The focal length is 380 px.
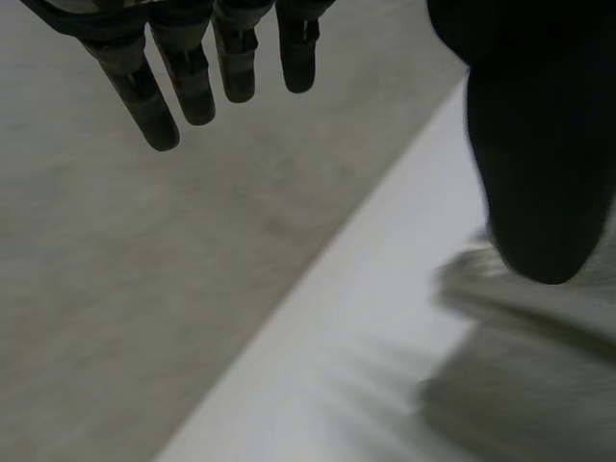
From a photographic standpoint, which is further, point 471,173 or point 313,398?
point 471,173

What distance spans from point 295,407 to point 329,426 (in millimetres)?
73

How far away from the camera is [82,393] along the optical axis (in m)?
0.563

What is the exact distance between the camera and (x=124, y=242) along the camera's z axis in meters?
0.596

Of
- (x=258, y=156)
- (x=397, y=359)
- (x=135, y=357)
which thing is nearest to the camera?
(x=397, y=359)

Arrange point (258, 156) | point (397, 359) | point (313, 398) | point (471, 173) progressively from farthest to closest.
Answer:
point (258, 156)
point (471, 173)
point (313, 398)
point (397, 359)

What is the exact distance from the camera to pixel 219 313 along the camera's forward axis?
0.642 meters

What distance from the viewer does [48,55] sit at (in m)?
0.574

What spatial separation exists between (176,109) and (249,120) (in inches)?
4.95

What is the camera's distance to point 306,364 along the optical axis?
0.461 metres

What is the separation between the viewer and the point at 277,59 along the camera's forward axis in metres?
0.706

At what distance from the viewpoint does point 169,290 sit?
616 millimetres

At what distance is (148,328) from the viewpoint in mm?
601

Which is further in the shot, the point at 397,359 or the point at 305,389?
the point at 305,389

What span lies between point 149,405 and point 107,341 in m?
0.123

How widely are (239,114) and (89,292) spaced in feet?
1.260

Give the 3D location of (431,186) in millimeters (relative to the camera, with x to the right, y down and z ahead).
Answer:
(189, -74, 582)

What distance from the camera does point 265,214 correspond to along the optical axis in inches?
26.83

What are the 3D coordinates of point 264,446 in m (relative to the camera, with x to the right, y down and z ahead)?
(-0.047, 0.223, 0.395)

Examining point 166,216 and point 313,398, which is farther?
point 166,216

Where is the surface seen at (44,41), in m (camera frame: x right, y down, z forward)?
(-0.404, -0.295, 0.573)

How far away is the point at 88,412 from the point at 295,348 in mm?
337

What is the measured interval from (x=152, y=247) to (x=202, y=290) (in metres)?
0.106
